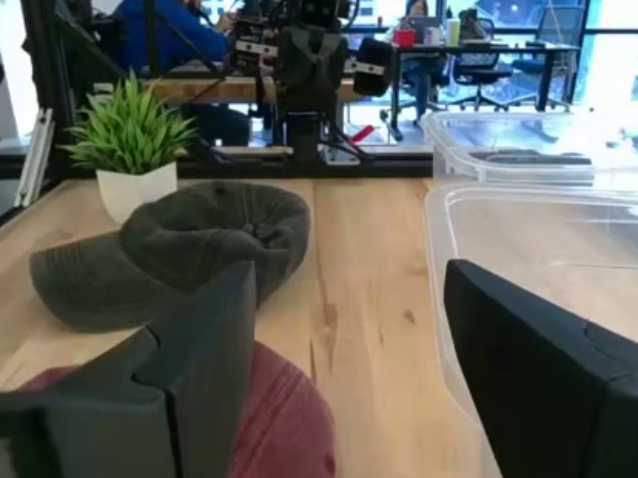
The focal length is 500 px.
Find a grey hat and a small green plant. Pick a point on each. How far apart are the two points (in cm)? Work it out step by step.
Grey hat: pixel (111, 279), depth ≈ 40.9 cm
Small green plant: pixel (133, 133), depth ≈ 55.6 cm
Offset across the image ≈ 14.5 cm
Depth offset = 55.6 − 40.9 = 14.7 cm
Distance = √(offset across the image² + depth offset²) = √(14.5² + 14.7²) = 20.6 cm
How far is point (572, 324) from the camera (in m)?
0.074
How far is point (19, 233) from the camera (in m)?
0.578
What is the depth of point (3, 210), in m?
0.640
